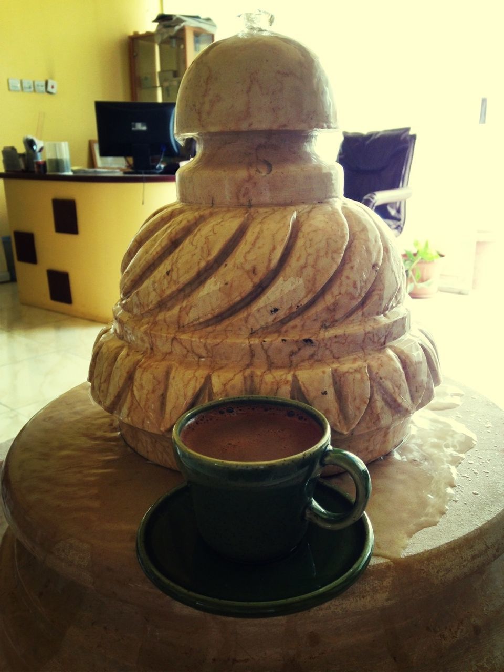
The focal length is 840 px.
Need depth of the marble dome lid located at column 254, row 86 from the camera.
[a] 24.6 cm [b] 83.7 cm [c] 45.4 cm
b
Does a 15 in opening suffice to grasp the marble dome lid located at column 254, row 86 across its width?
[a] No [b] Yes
b
